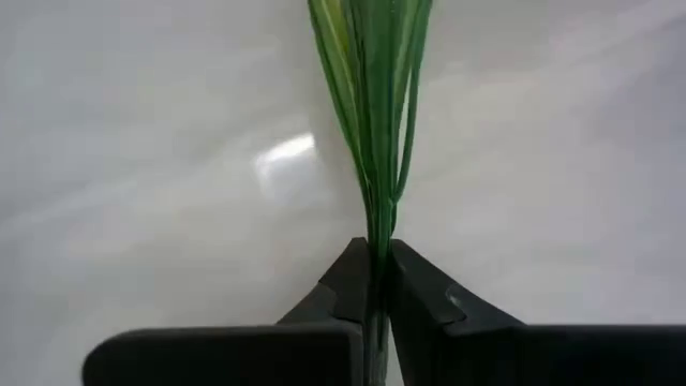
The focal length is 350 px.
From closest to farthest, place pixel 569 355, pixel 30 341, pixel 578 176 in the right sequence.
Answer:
pixel 569 355 → pixel 30 341 → pixel 578 176

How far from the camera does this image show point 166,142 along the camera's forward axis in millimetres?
126

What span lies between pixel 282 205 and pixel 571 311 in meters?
0.126

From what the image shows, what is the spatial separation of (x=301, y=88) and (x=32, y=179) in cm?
10.0

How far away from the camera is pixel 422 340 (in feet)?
0.216

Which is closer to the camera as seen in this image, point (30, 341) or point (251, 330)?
point (251, 330)

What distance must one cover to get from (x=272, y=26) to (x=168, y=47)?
0.039 metres

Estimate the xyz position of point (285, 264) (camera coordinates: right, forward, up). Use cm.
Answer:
(-2.3, 12.9, -2.5)

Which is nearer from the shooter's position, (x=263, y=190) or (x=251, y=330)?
(x=251, y=330)

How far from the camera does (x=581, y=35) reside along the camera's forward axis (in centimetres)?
15.0

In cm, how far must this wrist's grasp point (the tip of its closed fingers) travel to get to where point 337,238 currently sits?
2.6

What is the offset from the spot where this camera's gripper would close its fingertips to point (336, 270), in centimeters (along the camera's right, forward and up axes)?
(-1.3, -2.6, 0.1)

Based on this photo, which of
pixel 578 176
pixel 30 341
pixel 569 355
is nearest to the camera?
pixel 569 355

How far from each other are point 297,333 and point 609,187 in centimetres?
16.4

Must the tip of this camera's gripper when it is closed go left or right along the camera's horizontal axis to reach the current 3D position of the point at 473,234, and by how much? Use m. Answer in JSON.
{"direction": "right", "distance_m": 0.041}

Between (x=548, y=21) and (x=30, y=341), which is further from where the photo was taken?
(x=548, y=21)

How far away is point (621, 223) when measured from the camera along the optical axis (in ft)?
0.485

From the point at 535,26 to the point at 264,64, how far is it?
0.116 metres

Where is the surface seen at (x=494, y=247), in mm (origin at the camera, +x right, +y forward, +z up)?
(60, 140, -21)

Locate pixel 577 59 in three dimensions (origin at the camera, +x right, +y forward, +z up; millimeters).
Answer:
(101, 150, 59)

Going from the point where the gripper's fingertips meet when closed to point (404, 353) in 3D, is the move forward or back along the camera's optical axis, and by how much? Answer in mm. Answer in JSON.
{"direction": "back", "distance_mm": 29}

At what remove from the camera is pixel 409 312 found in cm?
7.3

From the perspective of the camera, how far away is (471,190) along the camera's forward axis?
0.140m

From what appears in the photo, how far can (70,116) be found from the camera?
0.122m

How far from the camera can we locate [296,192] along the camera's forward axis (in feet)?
0.429

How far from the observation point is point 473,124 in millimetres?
142
